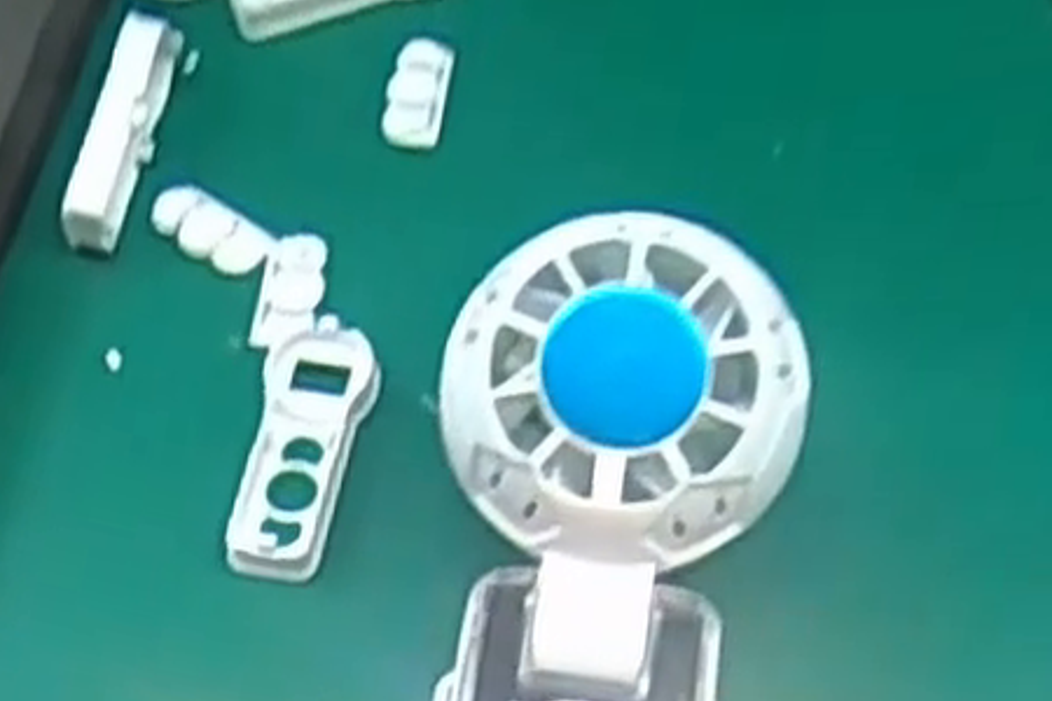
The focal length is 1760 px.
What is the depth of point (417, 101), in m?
0.404
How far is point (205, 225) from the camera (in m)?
0.393
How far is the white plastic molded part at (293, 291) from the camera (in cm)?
38.2
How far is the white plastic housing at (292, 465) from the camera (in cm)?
36.3
